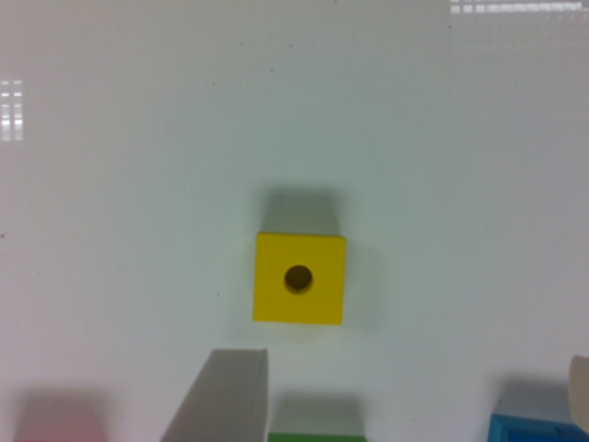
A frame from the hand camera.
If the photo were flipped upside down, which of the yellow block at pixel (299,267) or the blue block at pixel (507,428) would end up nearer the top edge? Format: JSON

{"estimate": "the blue block"}

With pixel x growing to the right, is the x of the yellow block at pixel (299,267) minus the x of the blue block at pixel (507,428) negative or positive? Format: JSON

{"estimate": "negative"}

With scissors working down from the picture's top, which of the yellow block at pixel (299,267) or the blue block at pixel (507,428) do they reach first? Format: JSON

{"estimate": "the yellow block"}

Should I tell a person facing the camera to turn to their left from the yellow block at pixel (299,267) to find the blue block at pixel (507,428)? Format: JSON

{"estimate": "yes"}

